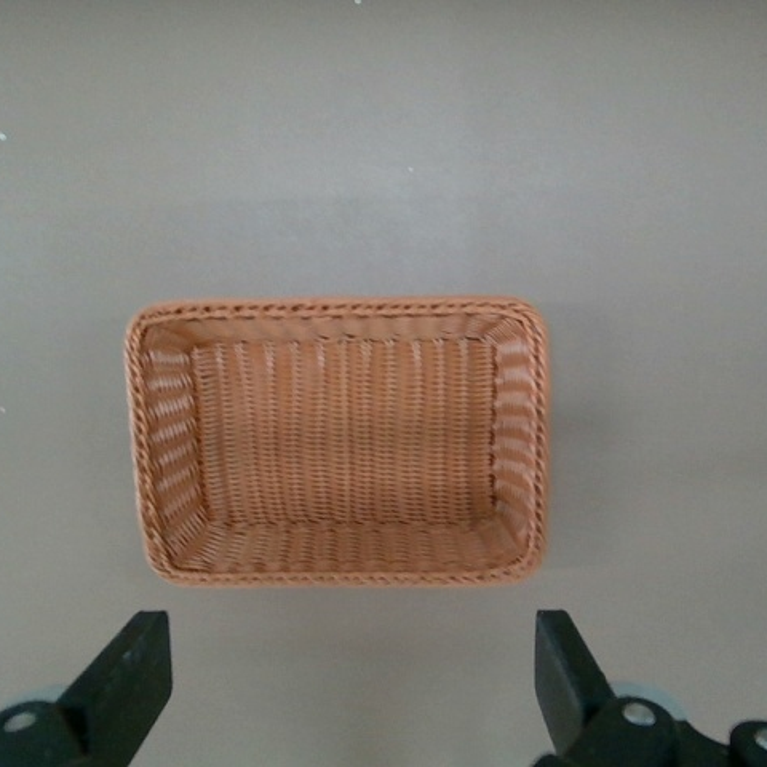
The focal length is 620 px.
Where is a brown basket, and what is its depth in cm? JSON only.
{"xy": [326, 440], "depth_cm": 56.5}
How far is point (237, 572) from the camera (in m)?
0.524
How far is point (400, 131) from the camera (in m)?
0.522
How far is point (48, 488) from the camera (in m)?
0.573
